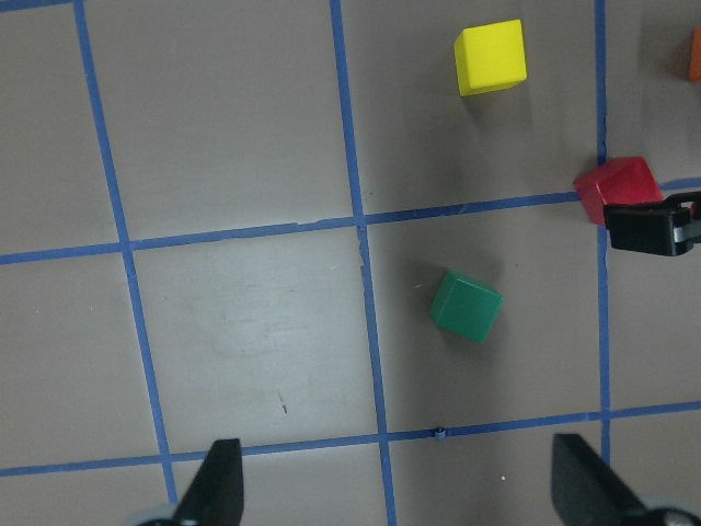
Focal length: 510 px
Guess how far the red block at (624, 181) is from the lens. approx. 448mm
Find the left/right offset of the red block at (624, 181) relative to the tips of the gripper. right by 225mm
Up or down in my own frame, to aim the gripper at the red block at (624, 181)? up
